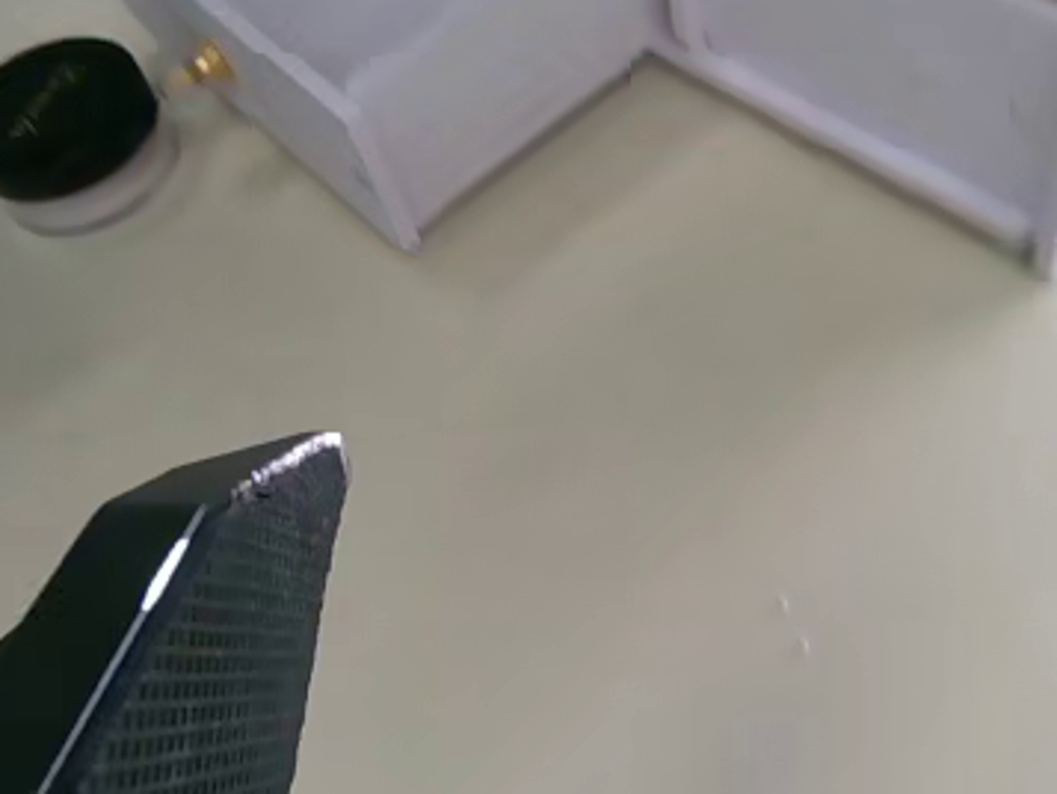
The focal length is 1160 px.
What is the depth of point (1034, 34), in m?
0.229
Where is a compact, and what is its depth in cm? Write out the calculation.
Position in the image: (60, 131)
Edge pixels: (23, 54), (108, 223)
Apparent size = √((108 - 23)² + (223 - 54)²) = 189 px
True size ≈ 5.4 cm
Distance from the camera = focal length · true size / apparent size = 1160 · 5.4 / 189 = 33.1 cm
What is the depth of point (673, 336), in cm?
27.7
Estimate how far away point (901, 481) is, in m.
0.247
